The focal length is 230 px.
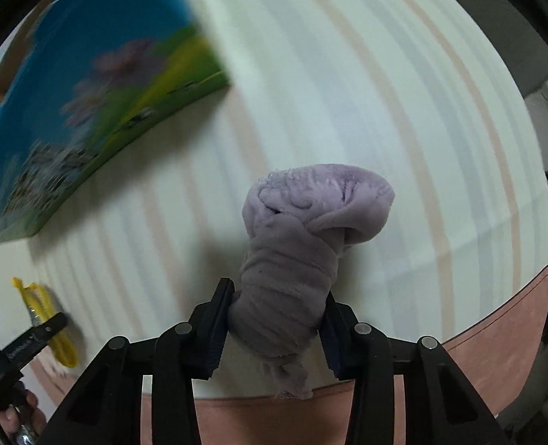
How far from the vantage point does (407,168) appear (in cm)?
11.8

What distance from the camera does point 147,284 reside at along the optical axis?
5.87 inches

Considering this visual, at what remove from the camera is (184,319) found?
0.480 ft

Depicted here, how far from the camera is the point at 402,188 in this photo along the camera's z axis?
12.0cm

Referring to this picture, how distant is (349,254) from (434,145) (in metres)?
0.090

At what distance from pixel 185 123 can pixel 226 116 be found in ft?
0.097

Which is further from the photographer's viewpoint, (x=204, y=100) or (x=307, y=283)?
(x=204, y=100)

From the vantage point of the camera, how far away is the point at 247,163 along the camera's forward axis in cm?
13.2

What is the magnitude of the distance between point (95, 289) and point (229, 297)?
0.165 m

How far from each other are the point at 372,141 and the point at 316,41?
81mm

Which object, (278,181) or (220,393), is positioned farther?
(220,393)

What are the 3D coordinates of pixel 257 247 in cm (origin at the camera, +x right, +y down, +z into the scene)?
(-0.6, 0.9, 8.7)

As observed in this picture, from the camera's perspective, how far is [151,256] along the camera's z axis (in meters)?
0.147

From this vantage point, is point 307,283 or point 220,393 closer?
point 307,283

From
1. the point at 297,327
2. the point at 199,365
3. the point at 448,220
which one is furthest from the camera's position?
the point at 448,220

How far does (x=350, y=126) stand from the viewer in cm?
12.2

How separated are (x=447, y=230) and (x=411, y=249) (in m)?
0.030

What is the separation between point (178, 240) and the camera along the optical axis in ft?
0.466

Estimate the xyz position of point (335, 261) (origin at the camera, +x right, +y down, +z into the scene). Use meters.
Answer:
(0.024, 0.015, 0.085)

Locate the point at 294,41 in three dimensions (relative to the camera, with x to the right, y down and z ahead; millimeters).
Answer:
(14, -124, 122)

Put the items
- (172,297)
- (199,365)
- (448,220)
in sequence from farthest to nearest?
(172,297), (448,220), (199,365)

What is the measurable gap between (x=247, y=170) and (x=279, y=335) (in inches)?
3.60

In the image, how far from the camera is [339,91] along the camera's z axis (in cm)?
12.1
